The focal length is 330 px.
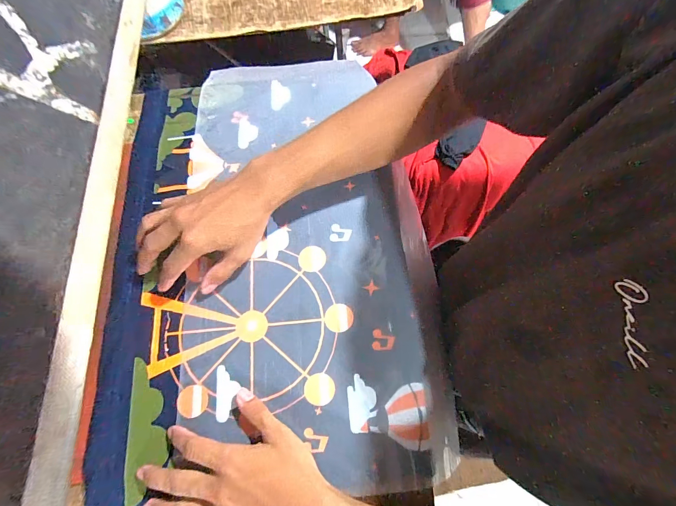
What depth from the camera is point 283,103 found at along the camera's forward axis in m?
0.445

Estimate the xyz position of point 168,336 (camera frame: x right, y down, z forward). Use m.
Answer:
(-0.180, 0.089, 0.357)

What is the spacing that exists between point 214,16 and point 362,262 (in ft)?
1.698

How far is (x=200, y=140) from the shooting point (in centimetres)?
43.0

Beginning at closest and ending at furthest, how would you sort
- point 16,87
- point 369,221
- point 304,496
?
1. point 16,87
2. point 304,496
3. point 369,221

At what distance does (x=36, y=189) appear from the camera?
0.075m

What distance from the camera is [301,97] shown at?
44.6cm

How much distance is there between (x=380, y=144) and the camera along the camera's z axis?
33.4 centimetres

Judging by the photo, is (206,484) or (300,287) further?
(300,287)

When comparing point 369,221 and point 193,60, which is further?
point 193,60

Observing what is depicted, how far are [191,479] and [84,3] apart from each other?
0.339 meters

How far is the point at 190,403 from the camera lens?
0.333 m

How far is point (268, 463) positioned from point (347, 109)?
0.338 metres

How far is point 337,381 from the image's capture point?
0.330 meters

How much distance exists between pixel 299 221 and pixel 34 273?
31.8cm

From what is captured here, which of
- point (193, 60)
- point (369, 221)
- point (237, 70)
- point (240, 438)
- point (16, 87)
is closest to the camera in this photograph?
point (16, 87)

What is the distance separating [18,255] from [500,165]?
707 millimetres

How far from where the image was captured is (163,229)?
0.327m

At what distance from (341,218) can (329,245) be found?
1.37 inches

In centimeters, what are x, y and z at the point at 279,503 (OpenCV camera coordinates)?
(-4.6, 19.8, 26.0)

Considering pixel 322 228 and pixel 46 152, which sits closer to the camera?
pixel 46 152

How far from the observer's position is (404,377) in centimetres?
33.0

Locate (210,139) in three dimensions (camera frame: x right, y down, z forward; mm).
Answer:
(-163, -147, 430)
